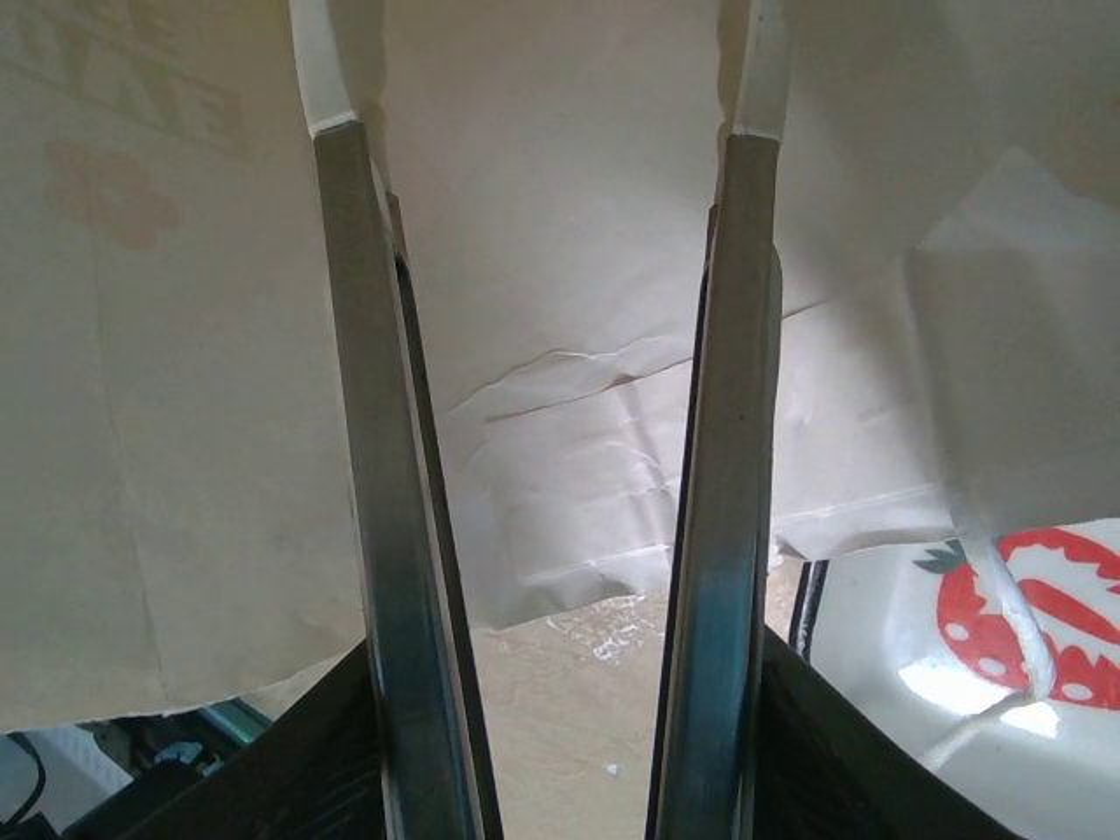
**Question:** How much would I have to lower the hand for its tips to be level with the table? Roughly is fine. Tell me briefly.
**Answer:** The drop is 11 centimetres.

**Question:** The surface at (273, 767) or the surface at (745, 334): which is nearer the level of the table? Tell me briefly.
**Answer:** The surface at (745, 334) is lower.

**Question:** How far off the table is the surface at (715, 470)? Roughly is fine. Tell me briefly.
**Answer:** Its height is 12 centimetres.

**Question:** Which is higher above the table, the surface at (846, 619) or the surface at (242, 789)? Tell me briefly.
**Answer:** The surface at (242, 789) is higher.

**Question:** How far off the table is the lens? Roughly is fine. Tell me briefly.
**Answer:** The camera is at 19 centimetres.

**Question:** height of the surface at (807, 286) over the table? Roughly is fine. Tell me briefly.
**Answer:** It's 0 centimetres up.

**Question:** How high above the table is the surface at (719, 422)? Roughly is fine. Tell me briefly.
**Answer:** Its height is 12 centimetres.

